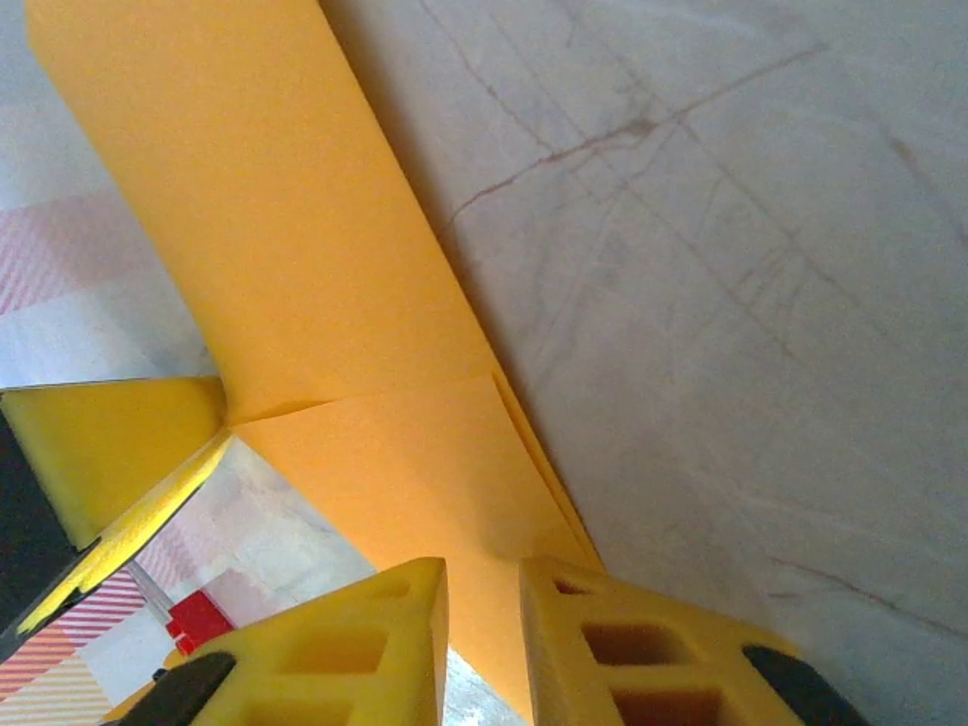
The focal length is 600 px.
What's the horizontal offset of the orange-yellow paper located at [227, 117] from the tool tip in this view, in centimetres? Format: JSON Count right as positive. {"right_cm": -4.0}
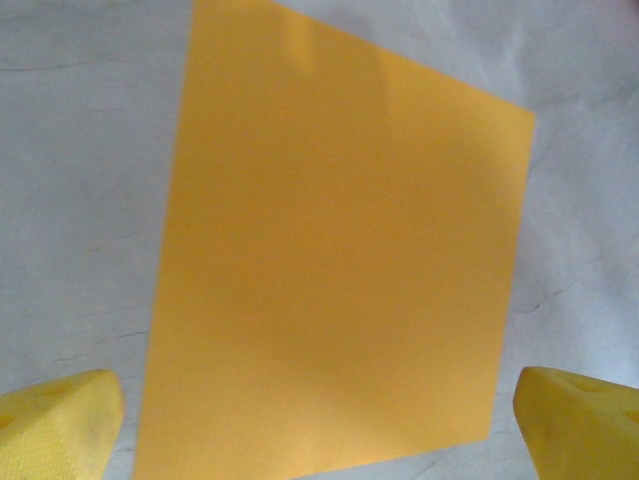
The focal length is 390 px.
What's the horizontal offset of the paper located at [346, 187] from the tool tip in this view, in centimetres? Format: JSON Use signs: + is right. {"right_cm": 1.4}
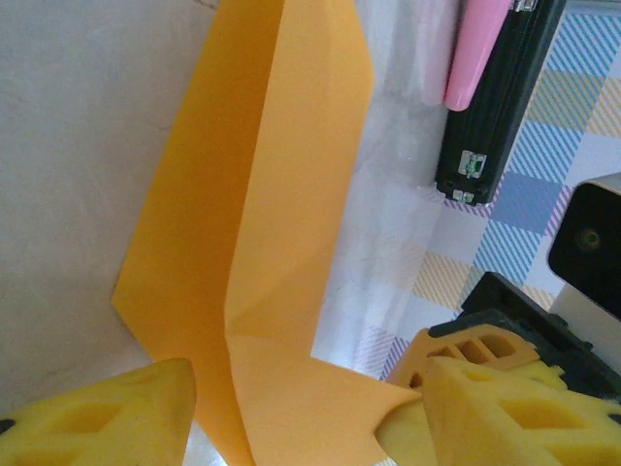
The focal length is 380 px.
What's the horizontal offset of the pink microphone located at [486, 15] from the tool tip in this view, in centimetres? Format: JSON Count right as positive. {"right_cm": 12.6}
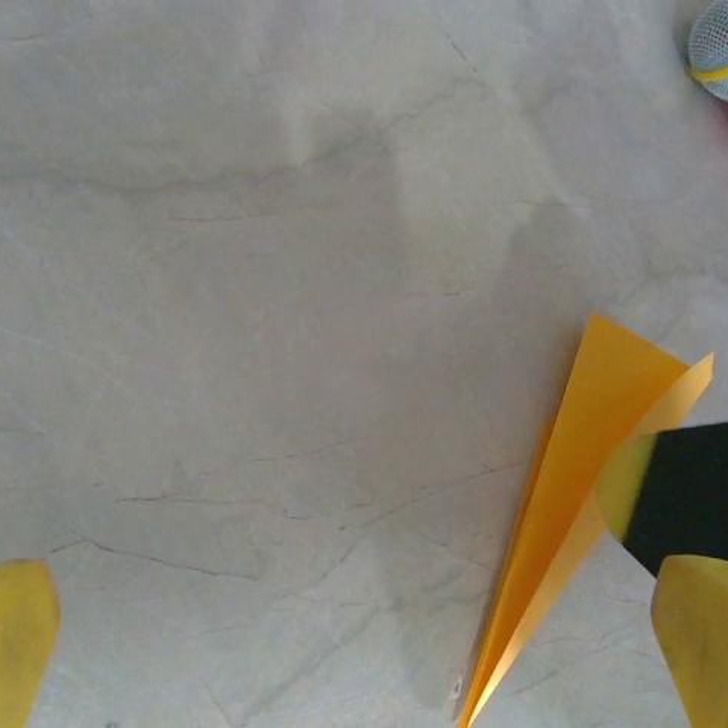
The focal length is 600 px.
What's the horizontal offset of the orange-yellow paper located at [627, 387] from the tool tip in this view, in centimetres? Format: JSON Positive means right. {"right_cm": 13.7}
